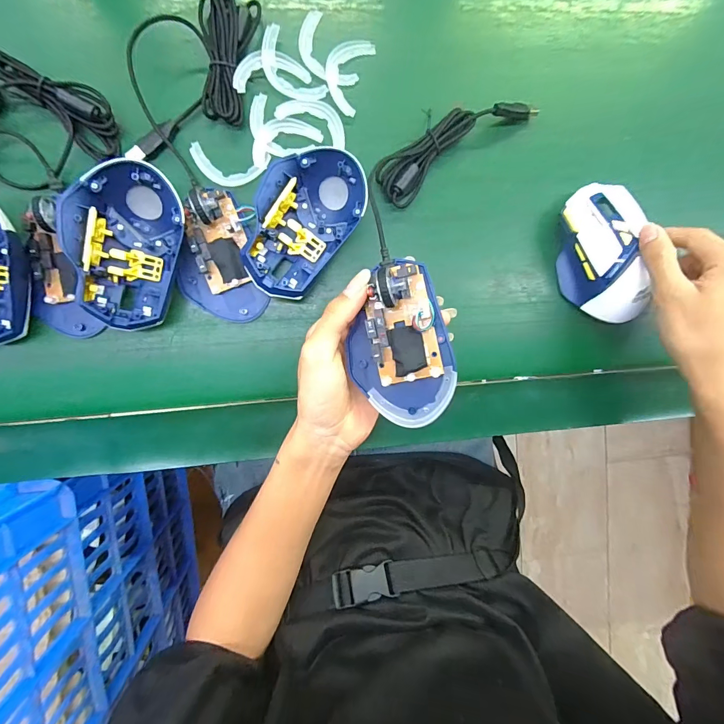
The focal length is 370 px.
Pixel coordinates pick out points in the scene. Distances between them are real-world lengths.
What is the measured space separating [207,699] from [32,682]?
0.140 m

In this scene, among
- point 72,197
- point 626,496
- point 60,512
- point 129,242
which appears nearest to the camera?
point 72,197

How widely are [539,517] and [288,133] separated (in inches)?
49.63

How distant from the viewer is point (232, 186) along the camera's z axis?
309mm

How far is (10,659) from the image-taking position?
26.1 cm

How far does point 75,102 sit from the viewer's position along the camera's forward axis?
11.06 inches

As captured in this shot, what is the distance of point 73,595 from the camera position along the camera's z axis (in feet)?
1.071

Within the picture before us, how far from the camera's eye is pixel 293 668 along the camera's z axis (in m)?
0.301

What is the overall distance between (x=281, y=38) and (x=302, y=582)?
48.4 centimetres

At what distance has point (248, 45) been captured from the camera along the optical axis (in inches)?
11.63

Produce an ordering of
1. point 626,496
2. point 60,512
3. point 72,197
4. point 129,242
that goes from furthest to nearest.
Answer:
1. point 626,496
2. point 60,512
3. point 129,242
4. point 72,197

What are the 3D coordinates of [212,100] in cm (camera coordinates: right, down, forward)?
(-12.0, -21.0, 29.3)

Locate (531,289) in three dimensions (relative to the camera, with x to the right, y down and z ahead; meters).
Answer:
(0.160, -0.068, 0.344)

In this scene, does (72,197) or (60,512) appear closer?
(72,197)

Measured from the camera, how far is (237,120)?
29.8 cm

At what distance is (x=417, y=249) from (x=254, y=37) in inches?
8.46

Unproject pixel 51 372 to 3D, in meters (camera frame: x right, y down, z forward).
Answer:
(-0.265, 0.009, 0.312)

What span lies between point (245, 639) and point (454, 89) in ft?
1.641

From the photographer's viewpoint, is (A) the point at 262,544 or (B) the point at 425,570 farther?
(B) the point at 425,570

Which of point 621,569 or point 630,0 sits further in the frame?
point 621,569

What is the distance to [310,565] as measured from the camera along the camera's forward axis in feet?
1.166

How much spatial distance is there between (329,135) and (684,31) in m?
0.342

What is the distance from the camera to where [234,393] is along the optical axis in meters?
0.322
